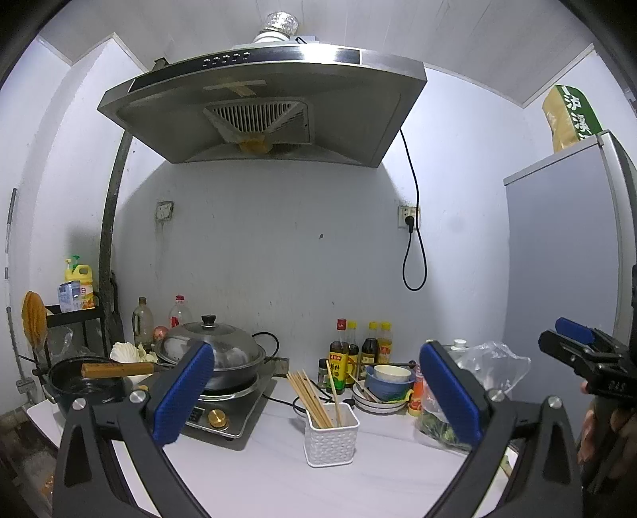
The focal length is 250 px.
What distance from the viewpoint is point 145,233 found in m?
0.906

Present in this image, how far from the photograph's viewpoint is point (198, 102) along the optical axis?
1.712 feet

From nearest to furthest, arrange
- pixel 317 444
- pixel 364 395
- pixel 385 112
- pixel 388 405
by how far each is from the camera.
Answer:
1. pixel 317 444
2. pixel 385 112
3. pixel 388 405
4. pixel 364 395

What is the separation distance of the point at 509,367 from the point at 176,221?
1.224 metres

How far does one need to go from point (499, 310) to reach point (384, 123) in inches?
36.24

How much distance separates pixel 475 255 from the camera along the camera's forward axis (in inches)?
34.28

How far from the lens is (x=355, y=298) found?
884mm

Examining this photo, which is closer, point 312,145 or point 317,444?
point 317,444

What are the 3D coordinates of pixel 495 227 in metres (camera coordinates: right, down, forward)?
(0.809, -0.197, 0.867)

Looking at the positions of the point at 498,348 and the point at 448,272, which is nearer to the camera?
the point at 498,348

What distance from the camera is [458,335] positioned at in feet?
2.863

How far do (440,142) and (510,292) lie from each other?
69.8 cm

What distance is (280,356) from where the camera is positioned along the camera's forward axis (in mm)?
891

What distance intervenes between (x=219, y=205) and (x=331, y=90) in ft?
2.032

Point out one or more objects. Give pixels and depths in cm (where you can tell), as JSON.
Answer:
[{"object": "induction cooker", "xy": [223, 414], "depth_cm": 43.4}, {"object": "white basket", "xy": [331, 435], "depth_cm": 39.8}, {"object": "small black pot", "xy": [86, 385]}, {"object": "lidded wok", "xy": [233, 346], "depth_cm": 59.0}, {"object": "steel range hood", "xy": [263, 108], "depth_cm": 60.6}]

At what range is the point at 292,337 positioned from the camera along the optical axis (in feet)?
2.920

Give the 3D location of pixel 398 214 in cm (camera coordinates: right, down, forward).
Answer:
(31.7, -22.0, 88.0)

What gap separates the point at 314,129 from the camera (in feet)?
2.390
